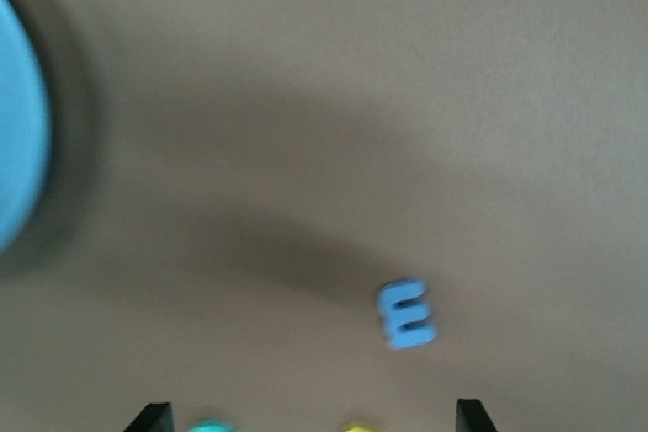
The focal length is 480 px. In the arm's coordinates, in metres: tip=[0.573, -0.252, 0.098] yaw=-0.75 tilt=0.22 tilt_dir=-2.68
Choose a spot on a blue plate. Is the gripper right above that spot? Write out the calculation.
Blue plate: at (0, 112)
Going straight down, the gripper lands at: (343, 288)
Gap right in the image: about -0.175 m
Gap up in the image: about 0.098 m
Image right, in the arm's axes = (cos(yaw), sin(yaw)) = (cos(-0.75), sin(-0.75)) = (0.732, -0.682)
Image up, in the arm's axes = (-sin(yaw), cos(yaw)) = (0.682, 0.732)
Move = gap right * image right + gap up * image up = -0.175 * (0.732, -0.682) + 0.098 * (0.682, 0.732) = (-0.061, 0.191) m
Goal = tip + move = (0.573, -0.252) + (-0.061, 0.191) = (0.512, -0.061) m
Distance to move = sqrt((-0.061)^2 + 0.191^2) = 0.201 m
Lined up (within 0.02 m)? 0.201 >= 0.02, so no
